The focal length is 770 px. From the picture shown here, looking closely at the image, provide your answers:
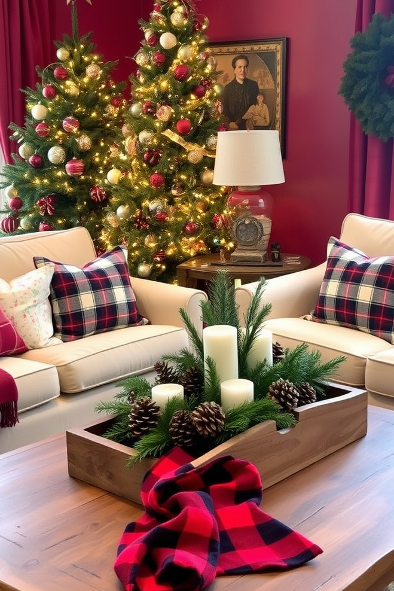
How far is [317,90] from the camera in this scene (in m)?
4.71

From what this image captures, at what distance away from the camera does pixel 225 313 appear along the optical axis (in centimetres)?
218

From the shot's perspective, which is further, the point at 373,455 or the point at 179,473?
the point at 373,455

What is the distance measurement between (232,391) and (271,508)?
0.30 meters

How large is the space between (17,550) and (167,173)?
3.07 metres

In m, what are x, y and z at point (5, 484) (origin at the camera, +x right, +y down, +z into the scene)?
(-0.50, 0.49, 2.04)

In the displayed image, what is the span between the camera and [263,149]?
4.03m

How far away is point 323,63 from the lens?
15.3 ft

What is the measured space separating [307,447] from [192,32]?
3144mm

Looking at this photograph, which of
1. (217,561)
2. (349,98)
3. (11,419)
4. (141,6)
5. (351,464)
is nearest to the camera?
(217,561)

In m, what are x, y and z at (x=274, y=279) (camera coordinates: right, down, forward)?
(0.37, -0.08, 3.69)

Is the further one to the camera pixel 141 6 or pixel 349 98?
pixel 141 6

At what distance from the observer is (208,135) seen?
452 centimetres

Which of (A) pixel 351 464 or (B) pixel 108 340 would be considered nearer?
(A) pixel 351 464

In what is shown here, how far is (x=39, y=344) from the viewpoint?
3.27m

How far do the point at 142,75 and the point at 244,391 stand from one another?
3062mm

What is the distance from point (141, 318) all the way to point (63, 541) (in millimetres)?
1959

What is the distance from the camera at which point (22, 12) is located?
4.75 meters

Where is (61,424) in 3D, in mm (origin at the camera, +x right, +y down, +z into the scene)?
(-532, 507, 3074)

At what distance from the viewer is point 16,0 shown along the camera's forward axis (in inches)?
184

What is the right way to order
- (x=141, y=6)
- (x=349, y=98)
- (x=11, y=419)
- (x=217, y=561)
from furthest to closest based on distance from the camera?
(x=141, y=6) > (x=349, y=98) > (x=11, y=419) > (x=217, y=561)

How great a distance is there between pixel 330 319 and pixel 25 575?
2205 mm

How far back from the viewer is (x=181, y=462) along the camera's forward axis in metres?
1.87
